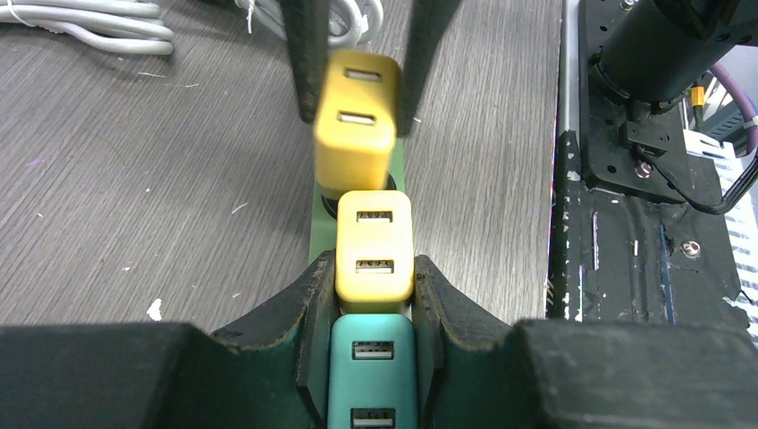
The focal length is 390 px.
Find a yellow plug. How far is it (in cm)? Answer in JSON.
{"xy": [374, 227], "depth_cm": 12.9}
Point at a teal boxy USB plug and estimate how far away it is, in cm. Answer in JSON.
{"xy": [372, 359], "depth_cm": 11.3}
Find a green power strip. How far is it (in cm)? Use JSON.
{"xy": [322, 221], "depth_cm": 18.1}
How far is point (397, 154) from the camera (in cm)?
20.4
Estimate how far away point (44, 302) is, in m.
0.178
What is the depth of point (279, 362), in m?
0.059
